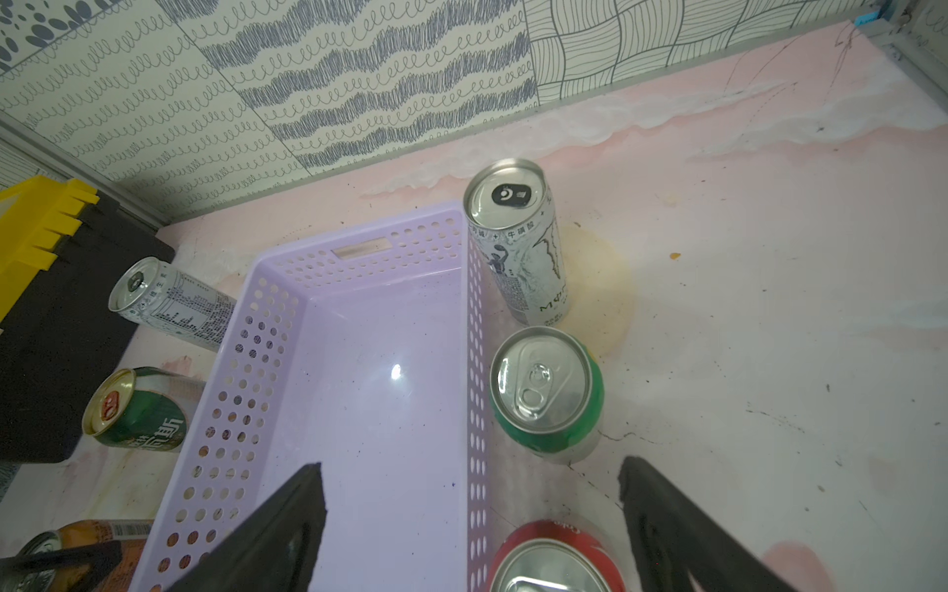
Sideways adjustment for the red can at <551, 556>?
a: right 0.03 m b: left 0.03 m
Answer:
a
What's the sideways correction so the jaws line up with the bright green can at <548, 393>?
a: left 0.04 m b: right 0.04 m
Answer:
b
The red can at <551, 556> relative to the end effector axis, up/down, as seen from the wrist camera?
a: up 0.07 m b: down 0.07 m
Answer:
b
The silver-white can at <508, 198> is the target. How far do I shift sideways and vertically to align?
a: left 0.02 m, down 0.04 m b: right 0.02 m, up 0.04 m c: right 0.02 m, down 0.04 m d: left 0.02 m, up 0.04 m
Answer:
b
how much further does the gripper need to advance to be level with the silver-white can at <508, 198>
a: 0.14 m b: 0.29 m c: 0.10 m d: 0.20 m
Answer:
a
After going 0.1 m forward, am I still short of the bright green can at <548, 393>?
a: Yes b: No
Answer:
b
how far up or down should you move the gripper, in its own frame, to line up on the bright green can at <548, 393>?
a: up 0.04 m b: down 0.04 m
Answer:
b
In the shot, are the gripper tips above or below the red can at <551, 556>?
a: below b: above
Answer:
b
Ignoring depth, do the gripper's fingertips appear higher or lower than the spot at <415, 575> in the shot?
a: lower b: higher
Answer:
b
